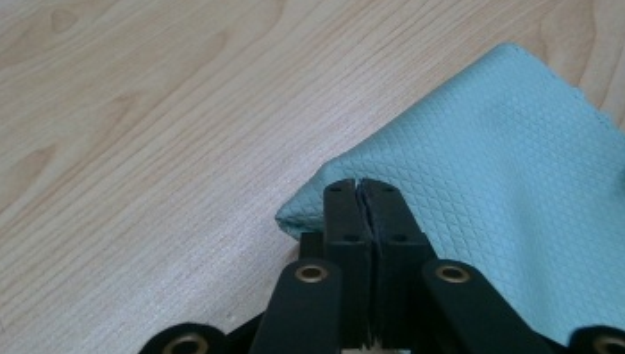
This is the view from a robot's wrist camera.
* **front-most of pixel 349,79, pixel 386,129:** pixel 386,129
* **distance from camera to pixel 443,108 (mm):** 117
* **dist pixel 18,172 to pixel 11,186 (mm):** 6
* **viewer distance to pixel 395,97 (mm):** 156
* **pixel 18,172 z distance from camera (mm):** 141
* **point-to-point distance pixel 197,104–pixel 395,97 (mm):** 79
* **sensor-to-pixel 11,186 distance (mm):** 138
